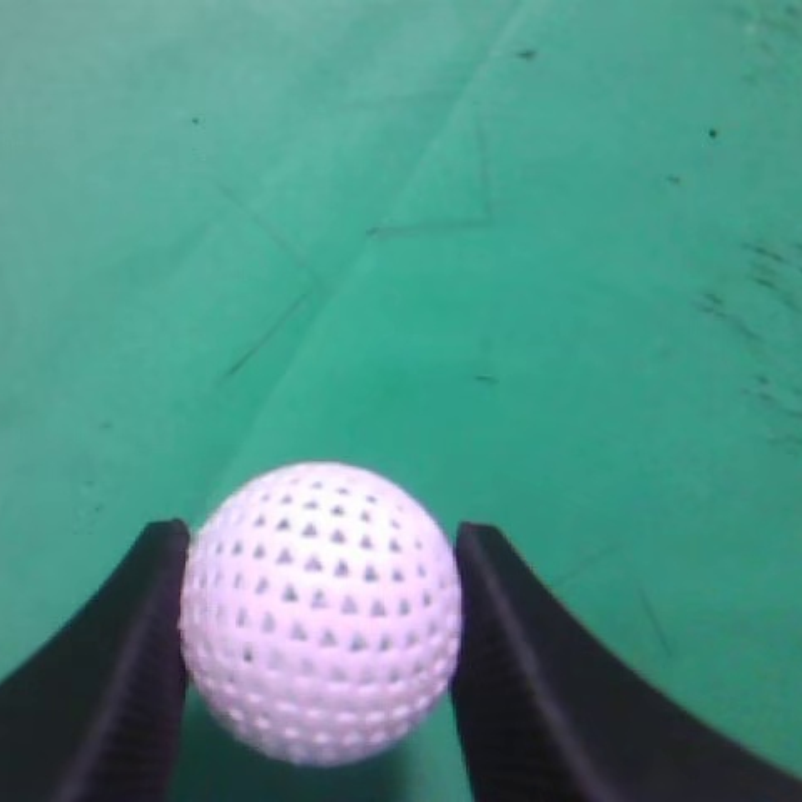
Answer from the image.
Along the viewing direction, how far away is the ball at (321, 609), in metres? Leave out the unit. 0.098
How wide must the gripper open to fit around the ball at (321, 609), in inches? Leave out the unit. 1.3
